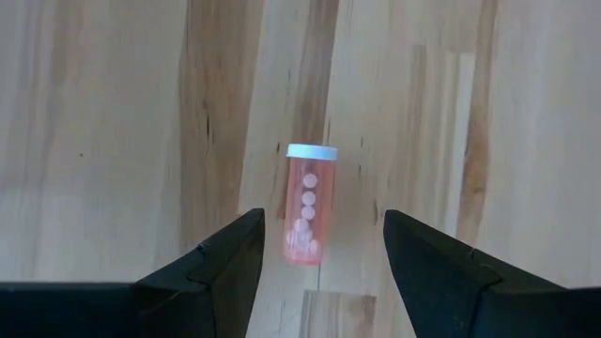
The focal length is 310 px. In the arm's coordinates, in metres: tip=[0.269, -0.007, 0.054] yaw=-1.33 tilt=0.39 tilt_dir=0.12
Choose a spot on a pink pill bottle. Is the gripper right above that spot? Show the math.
Pink pill bottle: at (310, 195)
Where the gripper would land: (314, 208)
Gap right in the image ≈ -0.003 m
Gap up in the image ≈ 0.008 m
Image right, in the arm's axes = (cos(yaw), sin(yaw)) = (cos(-1.33), sin(-1.33)) = (0.238, -0.971)
Image up, in the arm's axes = (-sin(yaw), cos(yaw)) = (0.971, 0.238)
Move = gap right × image right + gap up × image up = -0.003 × (0.238, -0.971) + 0.008 × (0.971, 0.238) = (0.007, 0.005) m
Goal = tip + move = (0.269, -0.007) + (0.007, 0.005) = (0.276, -0.002) m
Length of the move = √(0.007² + 0.005²) = 0.009 m
Lined up (within 0.02 m)? 0.009 < 0.02, so yes
